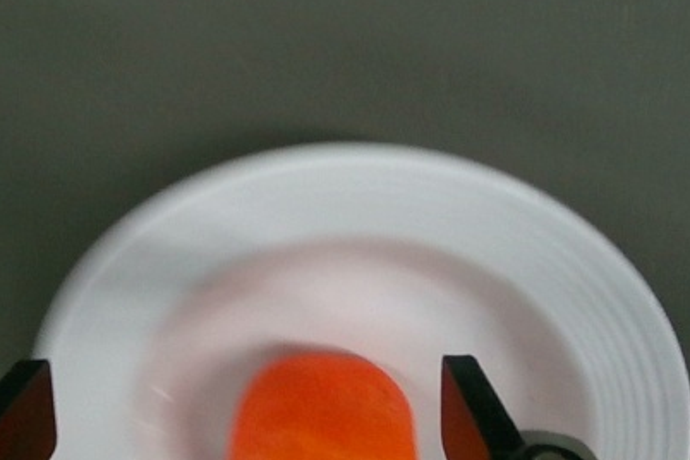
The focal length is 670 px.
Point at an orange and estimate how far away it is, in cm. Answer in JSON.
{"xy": [323, 441], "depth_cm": 18.9}
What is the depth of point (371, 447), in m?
0.19
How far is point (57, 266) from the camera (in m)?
0.25
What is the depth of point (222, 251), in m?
0.22
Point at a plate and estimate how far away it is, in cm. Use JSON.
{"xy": [395, 254], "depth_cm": 21.9}
